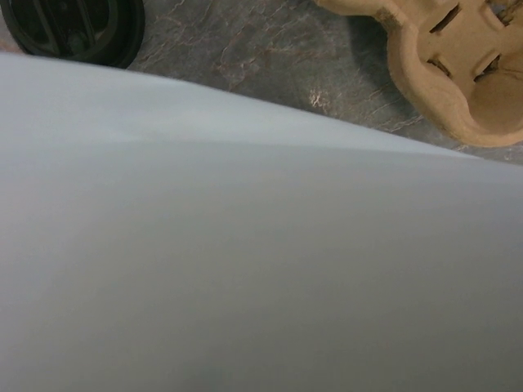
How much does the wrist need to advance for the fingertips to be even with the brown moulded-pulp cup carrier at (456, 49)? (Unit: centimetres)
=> 12.3 centimetres
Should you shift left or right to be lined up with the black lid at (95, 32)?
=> left
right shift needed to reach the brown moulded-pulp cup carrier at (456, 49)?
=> yes
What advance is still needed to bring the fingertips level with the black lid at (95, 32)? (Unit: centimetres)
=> 12.7 centimetres
